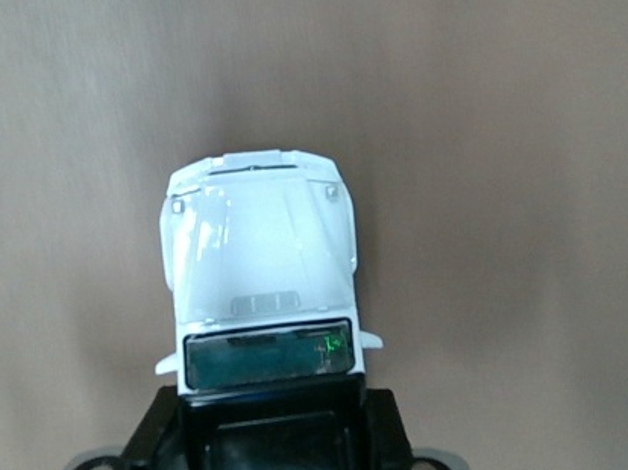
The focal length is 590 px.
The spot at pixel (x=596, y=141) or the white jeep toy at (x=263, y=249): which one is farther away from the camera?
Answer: The spot at pixel (x=596, y=141).
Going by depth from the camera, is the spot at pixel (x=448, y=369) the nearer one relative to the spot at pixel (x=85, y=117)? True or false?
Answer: False.
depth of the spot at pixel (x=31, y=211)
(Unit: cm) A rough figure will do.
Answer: ~16 cm.
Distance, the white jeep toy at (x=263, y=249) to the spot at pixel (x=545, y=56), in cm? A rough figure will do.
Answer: ~10 cm.
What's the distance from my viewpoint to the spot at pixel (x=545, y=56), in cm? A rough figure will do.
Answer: ~17 cm.
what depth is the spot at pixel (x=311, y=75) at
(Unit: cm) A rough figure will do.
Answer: ~17 cm.
